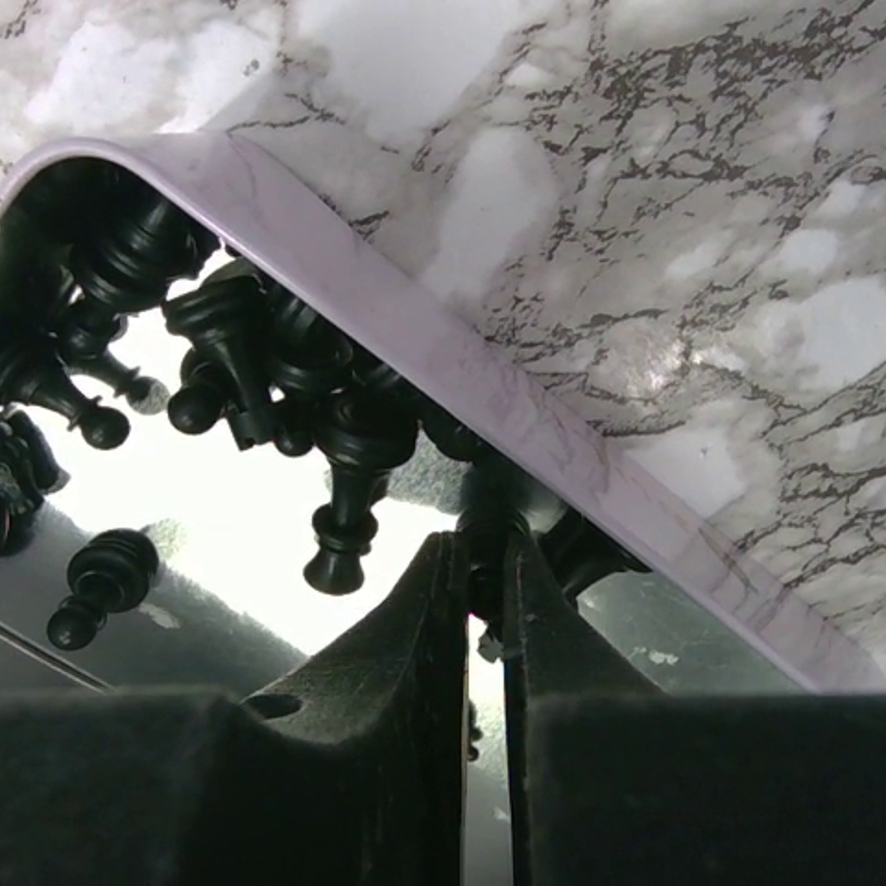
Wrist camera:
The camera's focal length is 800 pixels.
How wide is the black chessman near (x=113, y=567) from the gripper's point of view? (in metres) 0.014 m.
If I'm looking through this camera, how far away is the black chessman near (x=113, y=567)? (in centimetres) 15.7 cm.
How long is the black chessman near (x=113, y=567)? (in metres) 0.027 m.
